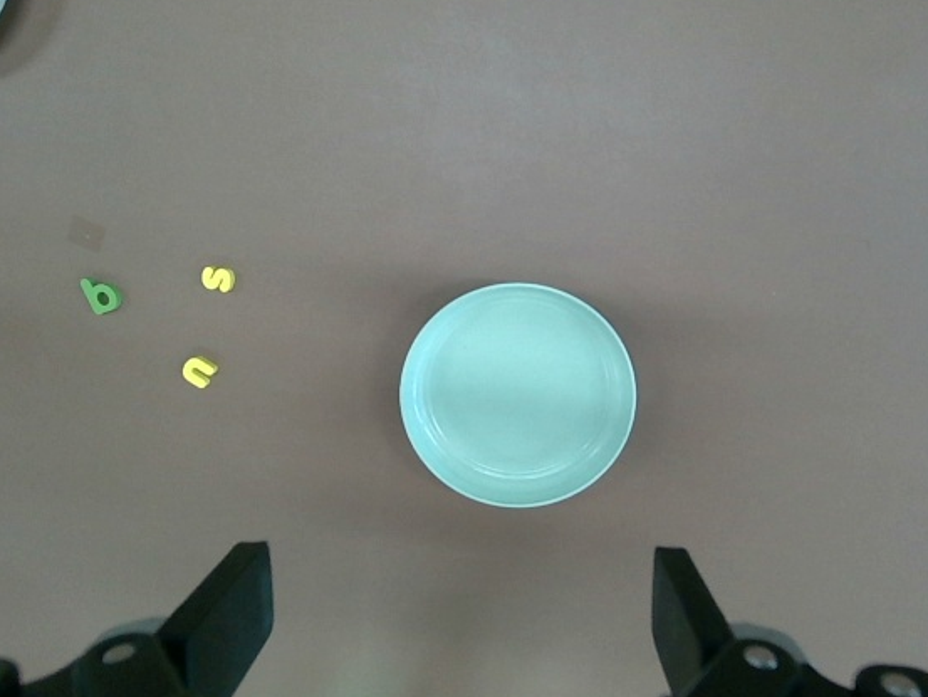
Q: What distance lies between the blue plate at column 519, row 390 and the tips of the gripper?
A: 40 cm
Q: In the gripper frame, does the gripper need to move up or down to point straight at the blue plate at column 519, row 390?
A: down
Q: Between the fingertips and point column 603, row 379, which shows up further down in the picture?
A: the fingertips
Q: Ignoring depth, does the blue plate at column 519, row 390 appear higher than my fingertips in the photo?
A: yes
